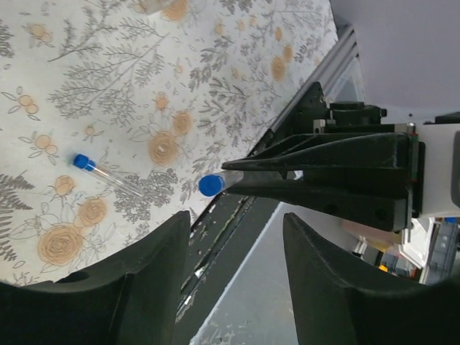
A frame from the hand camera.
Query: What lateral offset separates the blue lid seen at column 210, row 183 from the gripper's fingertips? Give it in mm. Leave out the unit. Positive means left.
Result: 16
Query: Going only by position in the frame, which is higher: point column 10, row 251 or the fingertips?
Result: the fingertips
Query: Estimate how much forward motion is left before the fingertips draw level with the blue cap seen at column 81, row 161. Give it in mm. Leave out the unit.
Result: 116
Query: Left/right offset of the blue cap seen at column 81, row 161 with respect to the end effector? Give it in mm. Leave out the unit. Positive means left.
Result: 149
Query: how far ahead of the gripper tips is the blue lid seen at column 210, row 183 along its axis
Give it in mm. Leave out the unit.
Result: 36
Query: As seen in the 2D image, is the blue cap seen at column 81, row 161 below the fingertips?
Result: no
